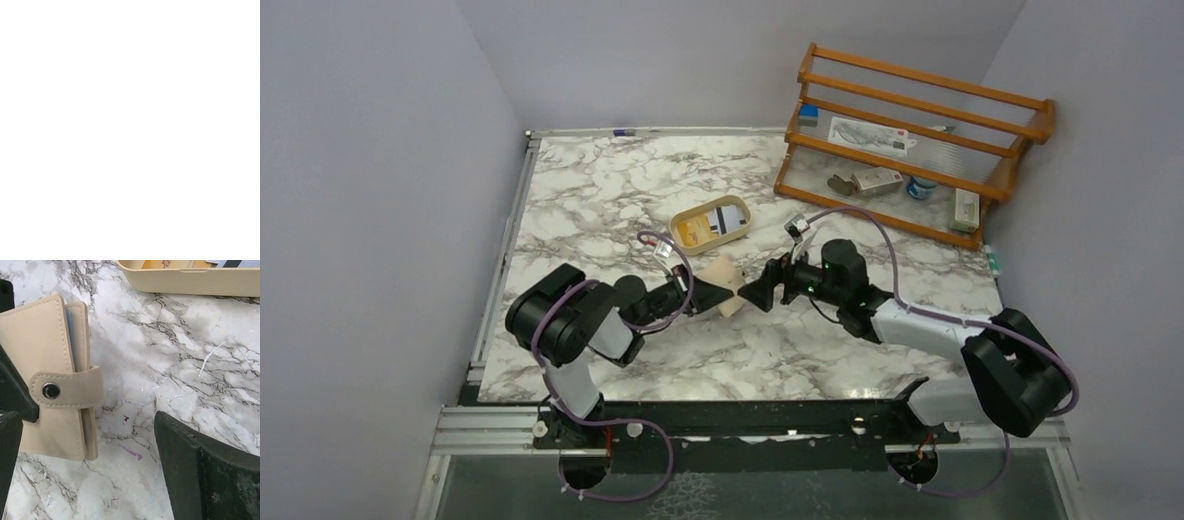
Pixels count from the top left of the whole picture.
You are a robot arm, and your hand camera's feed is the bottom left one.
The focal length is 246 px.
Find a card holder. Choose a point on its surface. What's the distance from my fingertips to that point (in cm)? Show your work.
Where the fingertips would meet: pixel (86, 417), depth ≈ 14.9 cm
Card holder: pixel (35, 340), depth ≈ 15.9 cm
Forward = object depth − fingertip depth = 15.9 − 14.9 = 1.0 cm
Right of the fingertips ≈ -3.3 cm
Down from the fingertips ≈ -4.9 cm
Total distance = √(forward² + right² + down²) = √(1.0² + (-3.3)² + (-4.9)²) = 6.0 cm
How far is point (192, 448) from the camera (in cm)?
8.9
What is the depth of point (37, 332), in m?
0.156
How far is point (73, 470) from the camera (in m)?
0.260
